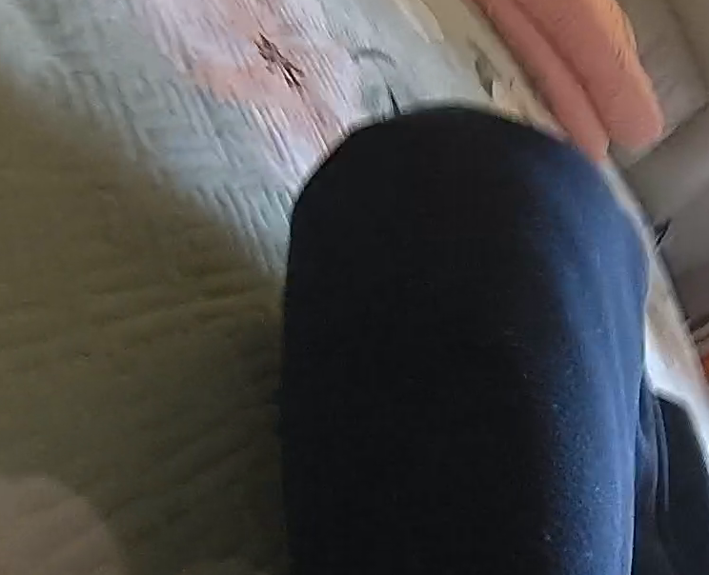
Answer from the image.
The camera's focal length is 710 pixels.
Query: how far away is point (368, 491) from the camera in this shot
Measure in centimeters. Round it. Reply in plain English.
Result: Seen from the camera, point (368, 491) lies at a depth of 11cm.
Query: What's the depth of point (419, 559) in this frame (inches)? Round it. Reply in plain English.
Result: From where the picture was taken, point (419, 559) is about 4in away.
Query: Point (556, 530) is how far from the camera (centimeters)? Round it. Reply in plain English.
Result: The depth of point (556, 530) is 10cm.
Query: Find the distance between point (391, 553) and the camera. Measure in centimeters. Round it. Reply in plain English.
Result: Point (391, 553) is at a depth of 10cm.
